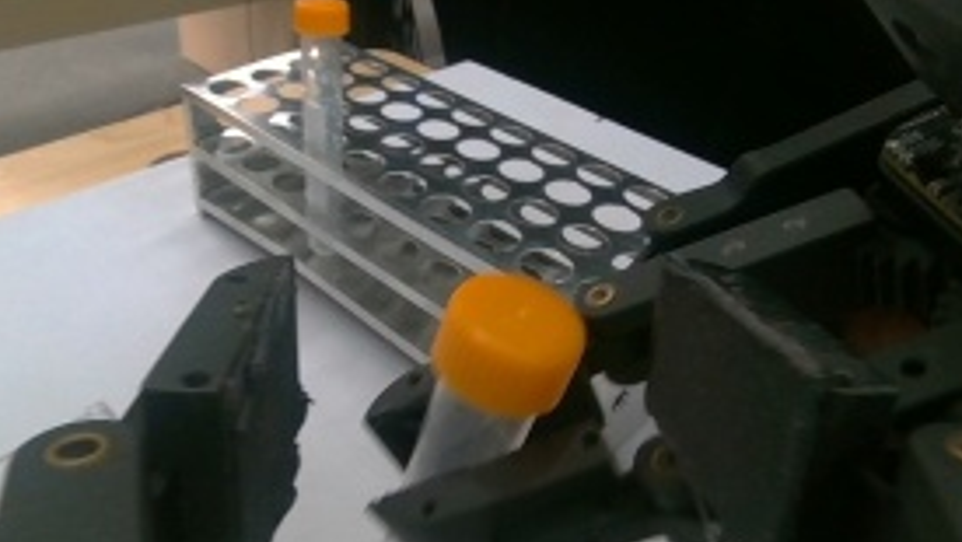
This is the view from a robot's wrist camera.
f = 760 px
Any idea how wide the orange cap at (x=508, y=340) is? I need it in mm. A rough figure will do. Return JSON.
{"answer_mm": 19}
